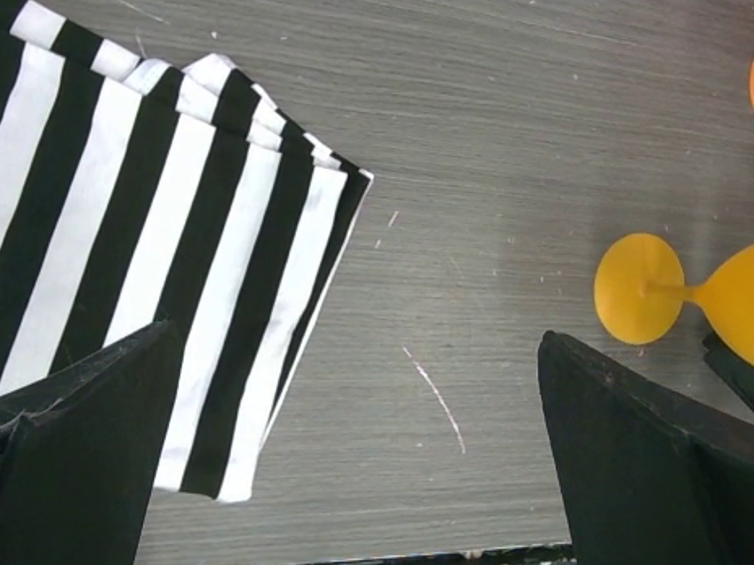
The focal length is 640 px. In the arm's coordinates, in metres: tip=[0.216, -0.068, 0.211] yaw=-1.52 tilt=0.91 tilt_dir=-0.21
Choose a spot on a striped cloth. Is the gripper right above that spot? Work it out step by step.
Striped cloth: pixel (59, 190)
Going straight down, the gripper lands at: (244, 294)
Offset right in the picture ≈ -0.088 m
Offset up in the picture ≈ 0.051 m
Picture right, in the arm's axes = (cos(yaw), sin(yaw)) = (cos(-1.52), sin(-1.52)) = (0.051, -0.999)
Picture up, in the arm's axes = (-sin(yaw), cos(yaw)) = (0.999, 0.051)
Move = offset right * picture right + offset up * picture up = -0.088 * (0.051, -0.999) + 0.051 * (0.999, 0.051) = (0.046, 0.091) m
New position = tip + move = (0.216, -0.068) + (0.046, 0.091) = (0.262, 0.023) m
Distance to move = sqrt(0.046^2 + 0.091^2) = 0.102 m
Lined up (within 0.02 m)? 0.102 >= 0.02, so no
